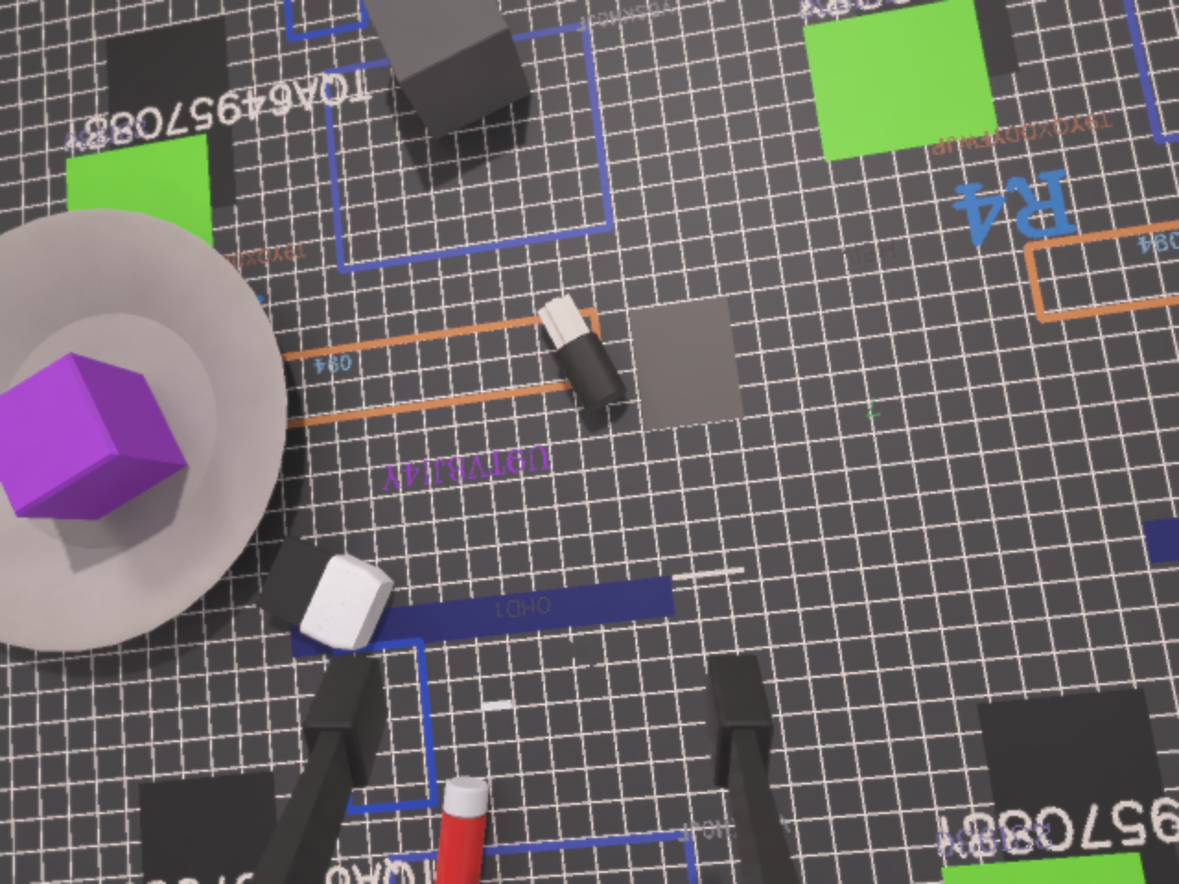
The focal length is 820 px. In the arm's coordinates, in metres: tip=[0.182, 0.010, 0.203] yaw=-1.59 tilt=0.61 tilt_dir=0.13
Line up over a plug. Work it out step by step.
Plug: at (581, 356)
Spot straight below the gripper: (613, 615)
Gap right in the image ~ -0.009 m
Gap up in the image ~ 0.080 m
Image right, in the arm's axes = (cos(yaw), sin(yaw)) = (cos(-1.59), sin(-1.59)) = (-0.019, -1.000)
Image up, in the arm's axes = (-sin(yaw), cos(yaw)) = (1.000, -0.019)
Move = gap right * image right + gap up * image up = -0.009 * (-0.019, -1.000) + 0.080 * (1.000, -0.019) = (0.080, 0.007) m
Target = tip + move = (0.182, 0.010) + (0.080, 0.007) = (0.262, 0.017) m
Length of the move = sqrt(0.080**2 + 0.007**2) = 0.080 m
Lined up before moving (within 0.02 m)? 0.080 >= 0.02, so no
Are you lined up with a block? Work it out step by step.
Block: at (81, 441)
Spot straight below the gripper: (613, 615)
Gap right in the image ~ -0.154 m
Gap up in the image ~ 0.053 m
Image right, in the arm's axes = (cos(yaw), sin(yaw)) = (cos(-1.59), sin(-1.59)) = (-0.019, -1.000)
Image up, in the arm's axes = (-sin(yaw), cos(yaw)) = (1.000, -0.019)
Move = gap right * image right + gap up * image up = -0.154 * (-0.019, -1.000) + 0.053 * (1.000, -0.019) = (0.056, 0.153) m
Target = tip + move = (0.182, 0.010) + (0.056, 0.153) = (0.238, 0.163) m
Length of the move = sqrt(0.056**2 + 0.153**2) = 0.163 m
Lined up (within 0.02 m)? 0.163 >= 0.02, so no
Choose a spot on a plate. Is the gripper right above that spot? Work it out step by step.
Plate: at (201, 391)
Spot straight below the gripper: (613, 615)
Gap right in the image ~ -0.140 m
Gap up in the image ~ 0.074 m
Image right, in the arm's axes = (cos(yaw), sin(yaw)) = (cos(-1.59), sin(-1.59)) = (-0.019, -1.000)
Image up, in the arm's axes = (-sin(yaw), cos(yaw)) = (1.000, -0.019)
Move = gap right * image right + gap up * image up = -0.140 * (-0.019, -1.000) + 0.074 * (1.000, -0.019) = (0.077, 0.139) m
Target = tip + move = (0.182, 0.010) + (0.077, 0.139) = (0.259, 0.149) m
Length of the move = sqrt(0.077**2 + 0.139**2) = 0.159 m
Lined up (within 0.02 m)? 0.159 >= 0.02, so no
